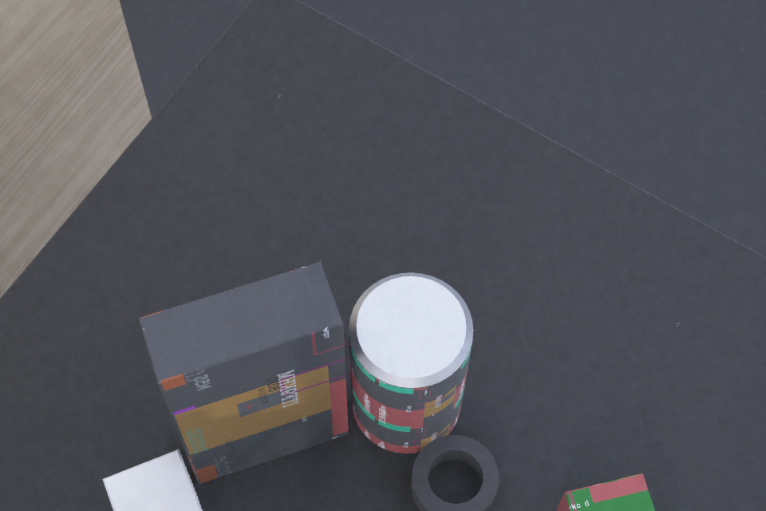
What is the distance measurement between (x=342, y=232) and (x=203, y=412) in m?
0.210

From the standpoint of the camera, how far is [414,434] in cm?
79.0

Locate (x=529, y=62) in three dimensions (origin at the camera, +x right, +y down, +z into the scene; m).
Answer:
(0.199, -0.262, 1.879)

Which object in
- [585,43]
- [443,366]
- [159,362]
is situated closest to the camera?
[159,362]

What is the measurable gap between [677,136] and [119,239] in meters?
1.107

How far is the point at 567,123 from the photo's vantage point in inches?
72.38

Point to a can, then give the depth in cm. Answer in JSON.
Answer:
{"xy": [408, 360], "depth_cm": 72.2}

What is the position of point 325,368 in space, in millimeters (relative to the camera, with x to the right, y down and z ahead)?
(-30, 59, 720)

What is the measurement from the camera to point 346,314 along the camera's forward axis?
0.865 meters

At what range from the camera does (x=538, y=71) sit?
187.3 cm

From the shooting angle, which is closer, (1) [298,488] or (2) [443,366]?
(2) [443,366]

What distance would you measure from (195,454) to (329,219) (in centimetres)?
19.5

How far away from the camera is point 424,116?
92.7 cm

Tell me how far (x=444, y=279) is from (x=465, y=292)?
0.016 meters

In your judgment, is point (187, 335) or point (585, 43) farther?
point (585, 43)

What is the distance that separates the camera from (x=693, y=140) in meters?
1.828

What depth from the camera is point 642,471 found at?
32.40 inches

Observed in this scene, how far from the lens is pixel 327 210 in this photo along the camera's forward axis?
0.896 meters
